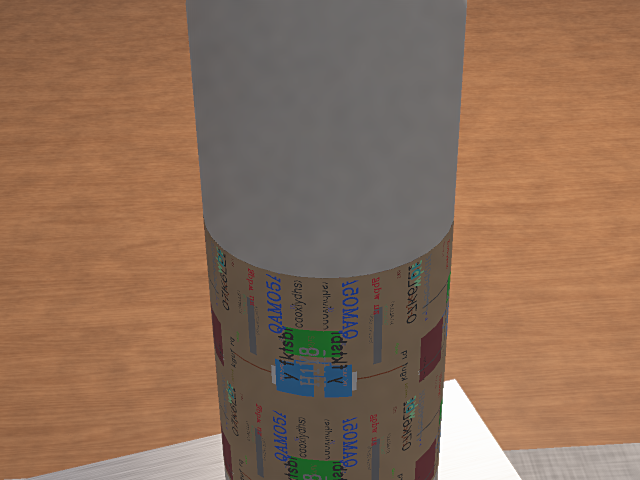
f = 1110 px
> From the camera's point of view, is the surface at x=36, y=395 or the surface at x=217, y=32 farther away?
The surface at x=36, y=395
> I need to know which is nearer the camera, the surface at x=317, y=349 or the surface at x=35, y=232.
The surface at x=317, y=349
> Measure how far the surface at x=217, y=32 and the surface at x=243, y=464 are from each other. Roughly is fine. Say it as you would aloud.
Seventeen centimetres
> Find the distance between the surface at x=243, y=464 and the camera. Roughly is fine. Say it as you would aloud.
Forty-two centimetres
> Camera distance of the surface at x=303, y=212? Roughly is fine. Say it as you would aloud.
Thirty-four centimetres
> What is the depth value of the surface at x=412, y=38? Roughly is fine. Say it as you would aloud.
Thirty-two centimetres
